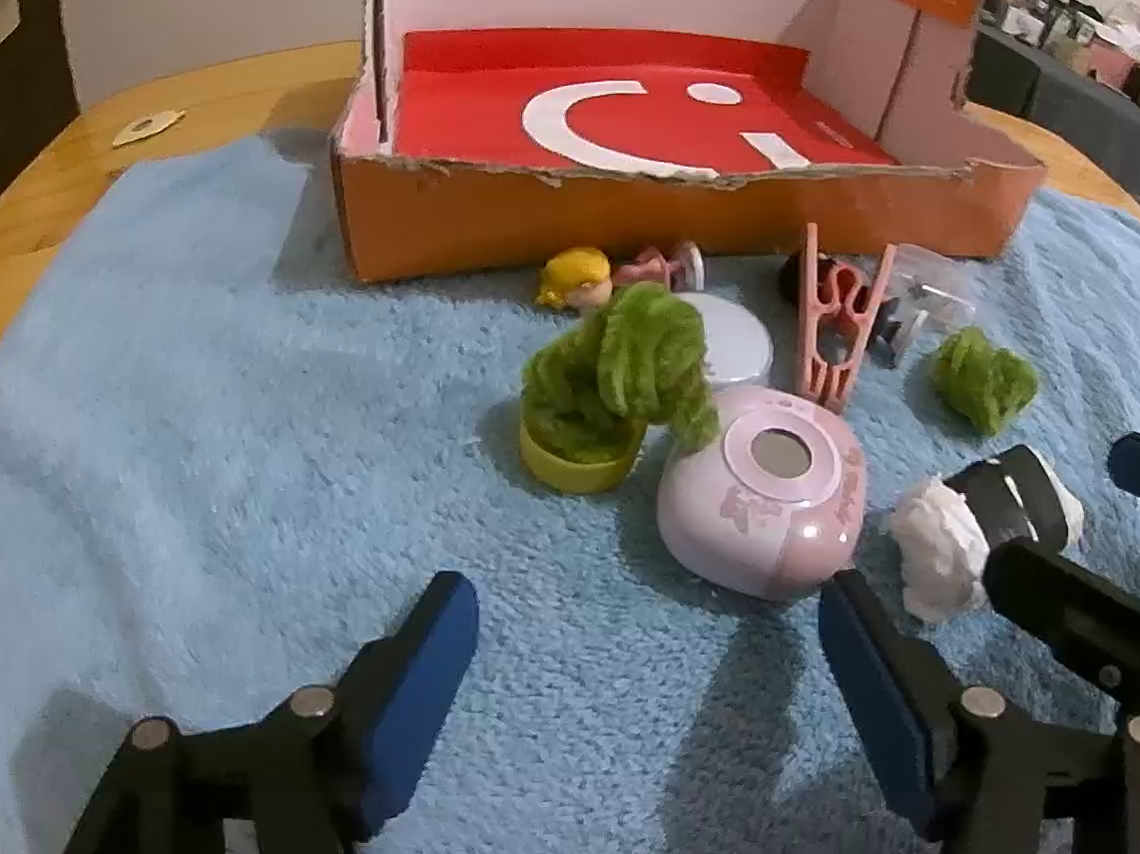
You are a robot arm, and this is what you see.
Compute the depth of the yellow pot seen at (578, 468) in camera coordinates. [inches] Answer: That's 5.1 in.
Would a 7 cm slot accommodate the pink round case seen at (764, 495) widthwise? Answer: yes
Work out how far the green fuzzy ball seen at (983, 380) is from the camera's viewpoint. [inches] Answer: Roughly 6.5 in from the viewpoint.
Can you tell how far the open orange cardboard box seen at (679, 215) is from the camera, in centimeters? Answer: Somewhere near 17.9 cm.
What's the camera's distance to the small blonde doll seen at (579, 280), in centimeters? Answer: 17.4 cm, roughly.
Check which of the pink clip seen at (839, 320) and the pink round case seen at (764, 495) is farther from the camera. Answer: the pink clip
